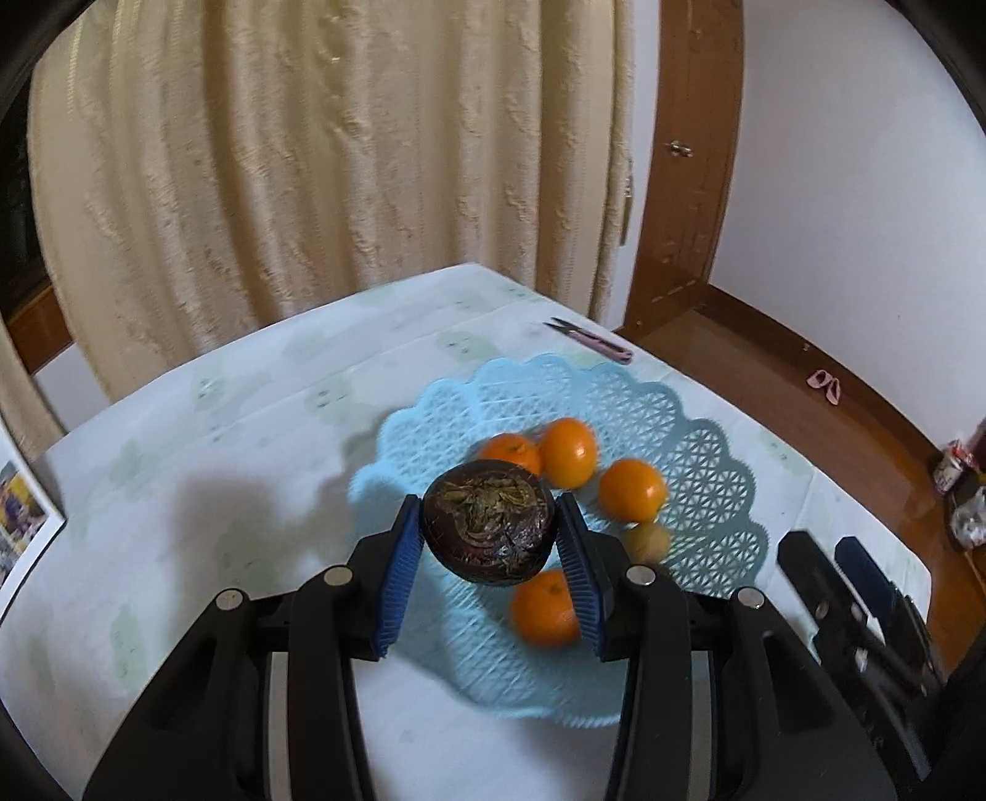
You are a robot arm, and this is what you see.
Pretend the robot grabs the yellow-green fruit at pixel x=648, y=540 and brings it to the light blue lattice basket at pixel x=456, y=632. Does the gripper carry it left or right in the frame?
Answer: left
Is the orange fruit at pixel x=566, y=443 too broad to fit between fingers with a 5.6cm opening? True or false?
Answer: false
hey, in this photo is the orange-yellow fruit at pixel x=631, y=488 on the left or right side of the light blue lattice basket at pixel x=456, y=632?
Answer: right
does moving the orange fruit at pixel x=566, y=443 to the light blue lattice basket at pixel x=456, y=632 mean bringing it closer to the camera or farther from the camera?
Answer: closer
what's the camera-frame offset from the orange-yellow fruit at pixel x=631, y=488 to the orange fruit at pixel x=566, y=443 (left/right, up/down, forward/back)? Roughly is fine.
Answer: left 3cm / up 2cm / forward 2cm
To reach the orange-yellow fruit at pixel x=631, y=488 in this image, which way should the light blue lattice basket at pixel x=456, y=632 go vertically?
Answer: up
